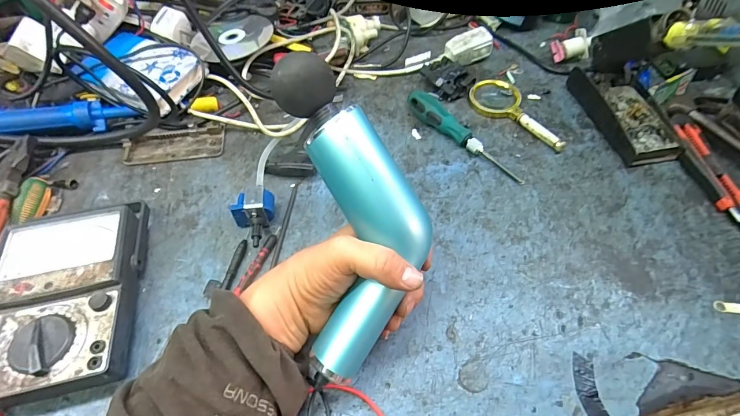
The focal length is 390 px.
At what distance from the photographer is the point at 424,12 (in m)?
0.63

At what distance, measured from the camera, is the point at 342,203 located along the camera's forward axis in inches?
11.79

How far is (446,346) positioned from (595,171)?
29.0 cm

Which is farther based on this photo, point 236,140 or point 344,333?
point 236,140

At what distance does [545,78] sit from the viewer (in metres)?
0.57

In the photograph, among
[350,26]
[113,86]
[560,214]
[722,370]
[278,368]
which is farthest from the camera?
[350,26]

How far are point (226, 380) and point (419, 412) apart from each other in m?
0.16

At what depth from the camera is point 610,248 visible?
40.6 cm

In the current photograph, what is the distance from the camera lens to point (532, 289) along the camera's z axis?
381 millimetres

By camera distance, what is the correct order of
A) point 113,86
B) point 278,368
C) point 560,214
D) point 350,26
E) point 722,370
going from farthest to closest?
point 350,26 → point 113,86 → point 560,214 → point 722,370 → point 278,368

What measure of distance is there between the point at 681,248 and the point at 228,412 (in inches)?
18.03

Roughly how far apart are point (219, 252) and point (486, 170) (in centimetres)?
32.1

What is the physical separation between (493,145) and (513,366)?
271 millimetres

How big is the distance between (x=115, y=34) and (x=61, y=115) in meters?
0.16

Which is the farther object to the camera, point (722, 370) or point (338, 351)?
point (722, 370)

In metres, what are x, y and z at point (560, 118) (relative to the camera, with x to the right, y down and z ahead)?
(0.259, -0.122, 0.523)

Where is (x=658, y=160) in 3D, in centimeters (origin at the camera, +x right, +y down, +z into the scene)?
(35.9, -5.9, 47.9)

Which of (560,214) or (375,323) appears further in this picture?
(560,214)

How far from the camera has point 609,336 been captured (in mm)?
354

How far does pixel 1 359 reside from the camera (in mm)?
310

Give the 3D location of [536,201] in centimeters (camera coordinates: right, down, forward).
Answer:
(19.0, -0.8, 44.0)

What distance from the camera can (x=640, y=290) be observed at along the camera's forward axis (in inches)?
14.92

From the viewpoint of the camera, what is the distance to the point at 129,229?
15.09 inches
